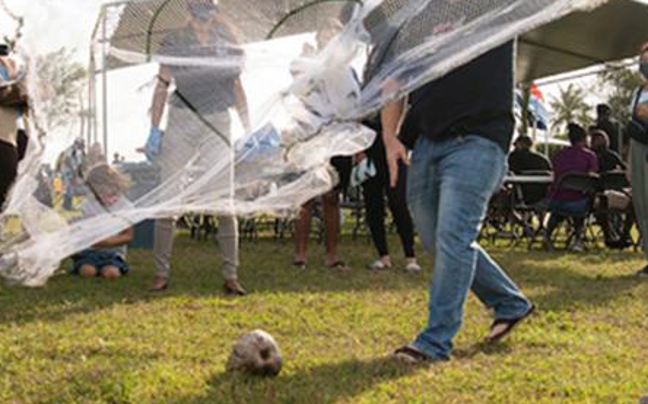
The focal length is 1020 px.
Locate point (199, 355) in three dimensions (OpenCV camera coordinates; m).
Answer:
(-0.56, 0.69, 4.77)

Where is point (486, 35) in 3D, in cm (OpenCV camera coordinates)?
(71, -72, 436)

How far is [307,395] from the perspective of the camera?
13.1 feet

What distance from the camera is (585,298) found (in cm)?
681

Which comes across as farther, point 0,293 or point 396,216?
point 396,216

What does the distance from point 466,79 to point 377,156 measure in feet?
13.2

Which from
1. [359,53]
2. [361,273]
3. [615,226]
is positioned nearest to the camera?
[359,53]

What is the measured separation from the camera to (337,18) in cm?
450

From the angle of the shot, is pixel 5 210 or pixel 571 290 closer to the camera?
pixel 5 210

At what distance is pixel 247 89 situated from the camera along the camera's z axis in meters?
4.66

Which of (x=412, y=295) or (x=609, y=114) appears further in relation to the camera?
(x=609, y=114)

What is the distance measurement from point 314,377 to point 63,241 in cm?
126

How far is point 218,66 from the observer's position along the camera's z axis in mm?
4715

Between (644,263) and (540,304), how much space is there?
356cm

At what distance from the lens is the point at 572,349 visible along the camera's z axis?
194 inches

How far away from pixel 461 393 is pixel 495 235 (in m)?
8.95

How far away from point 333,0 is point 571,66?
12.8m

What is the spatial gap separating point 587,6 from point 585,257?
6134mm

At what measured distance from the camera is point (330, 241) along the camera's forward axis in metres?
8.67

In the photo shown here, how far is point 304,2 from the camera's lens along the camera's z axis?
14.9 ft

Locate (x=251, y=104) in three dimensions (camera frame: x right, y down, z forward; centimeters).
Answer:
(-32, -44, 459)

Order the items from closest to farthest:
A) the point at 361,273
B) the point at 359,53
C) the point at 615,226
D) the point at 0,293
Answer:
the point at 359,53 → the point at 0,293 → the point at 361,273 → the point at 615,226

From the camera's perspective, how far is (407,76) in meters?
4.40
